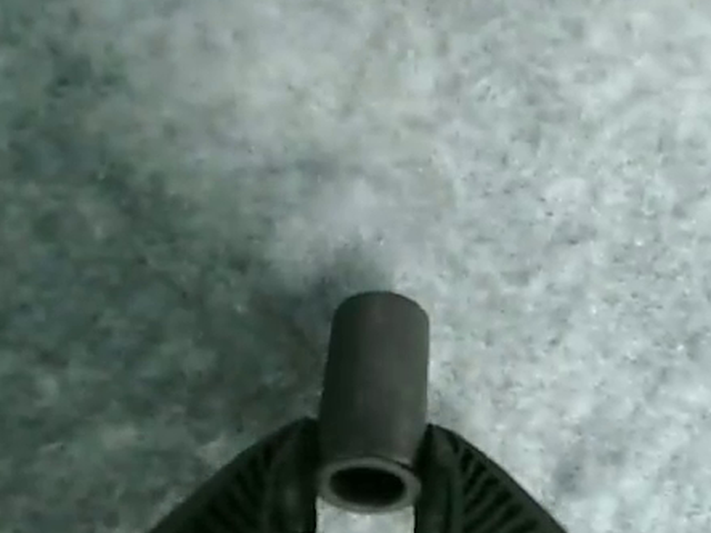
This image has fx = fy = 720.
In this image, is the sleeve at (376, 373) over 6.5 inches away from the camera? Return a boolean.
false
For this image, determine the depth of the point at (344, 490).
Roughly 4.7 inches.
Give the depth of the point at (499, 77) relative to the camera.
The camera is 6.1 inches from the point at (499, 77).
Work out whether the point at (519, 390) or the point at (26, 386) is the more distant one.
The point at (519, 390) is further away.
